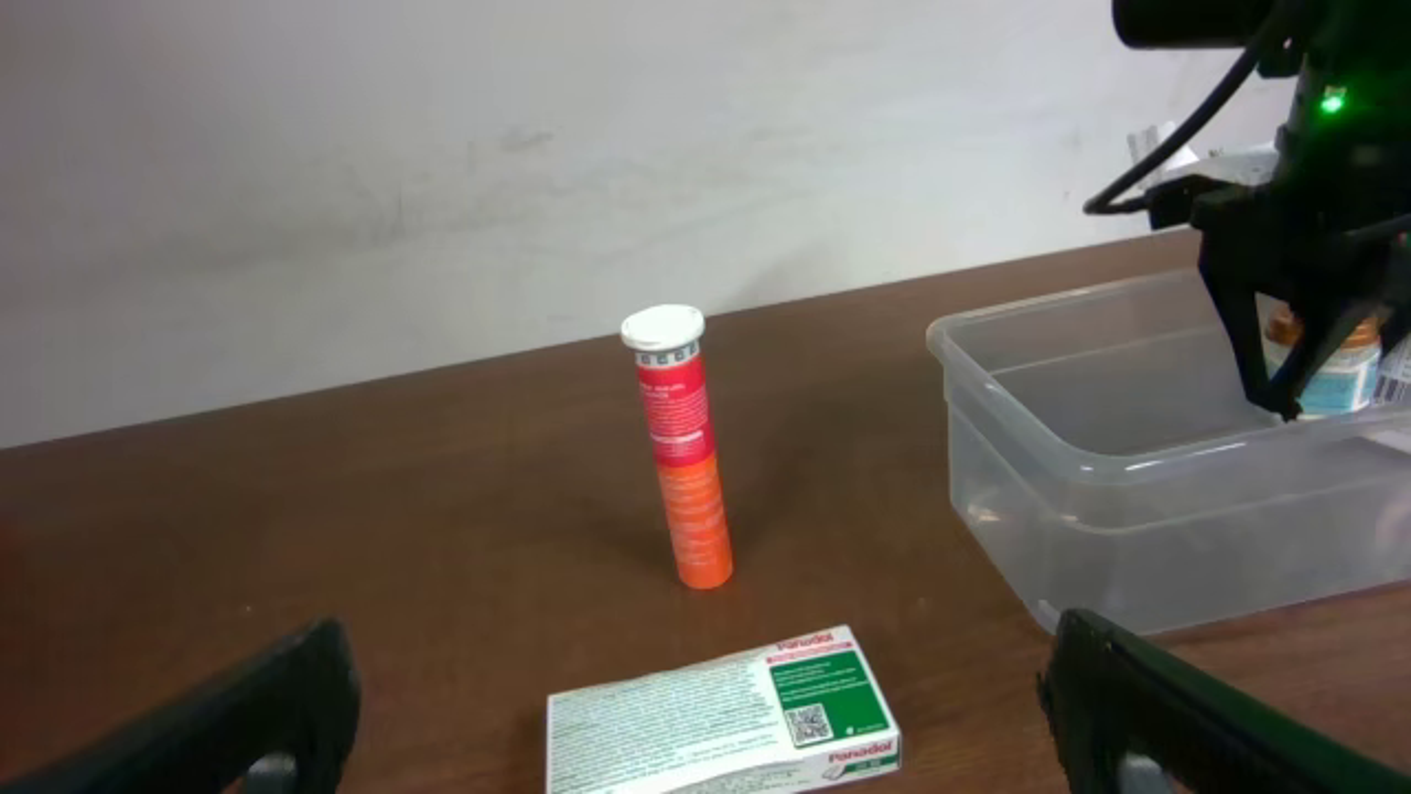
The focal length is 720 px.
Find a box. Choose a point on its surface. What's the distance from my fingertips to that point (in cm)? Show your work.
Where the fingertips would meet: pixel (700, 652), depth ≈ 9.5 cm
Box: pixel (1169, 510), depth ≈ 24.4 cm
Ahead = object depth - fingertip depth = 24.4 - 9.5 = 14.9 cm
Right of the fingertips ≈ 15.9 cm
Down from the fingertips ≈ 0.5 cm
Total distance = sqrt(ahead^2 + right^2 + down^2) = sqrt(14.9^2 + 15.9^2 + 0.5^2) = 21.8 cm
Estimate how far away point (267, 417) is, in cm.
58.8
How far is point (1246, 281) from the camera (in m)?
0.30
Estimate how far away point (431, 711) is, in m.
0.31
